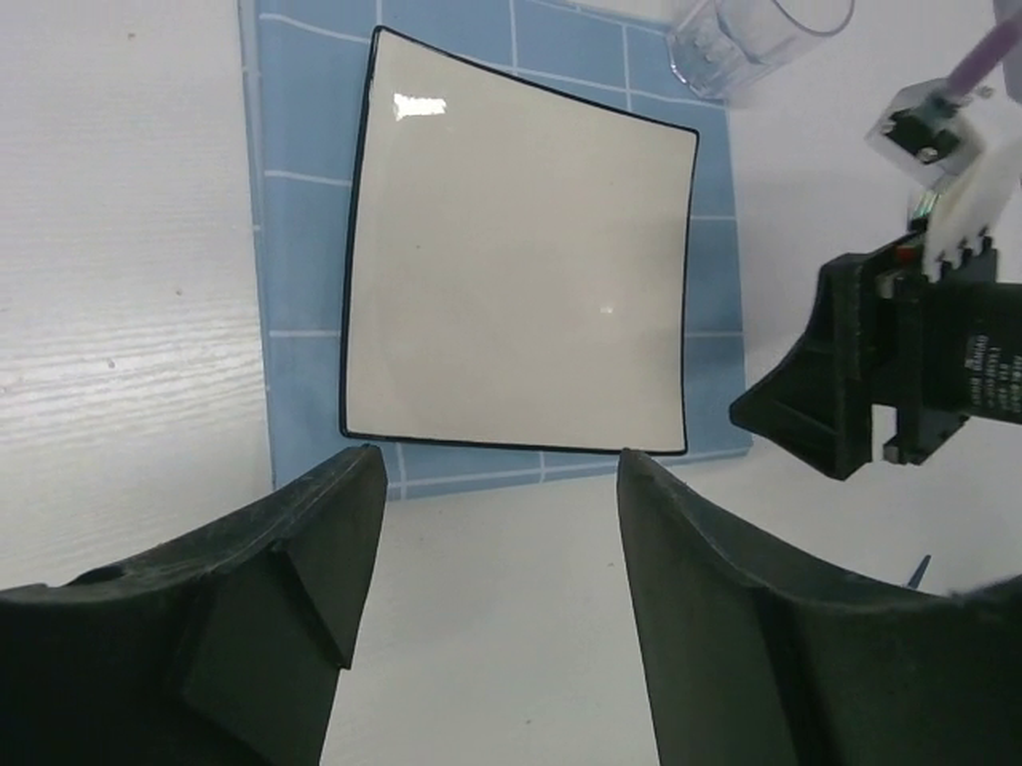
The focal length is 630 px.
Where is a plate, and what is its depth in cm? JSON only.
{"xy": [519, 288], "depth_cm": 36.2}
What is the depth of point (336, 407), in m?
0.33
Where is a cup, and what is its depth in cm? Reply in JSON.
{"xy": [752, 32], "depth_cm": 37.6}
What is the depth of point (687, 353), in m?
0.41
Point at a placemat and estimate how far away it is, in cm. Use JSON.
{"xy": [302, 288], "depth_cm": 32.3}
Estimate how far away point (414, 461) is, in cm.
33.5
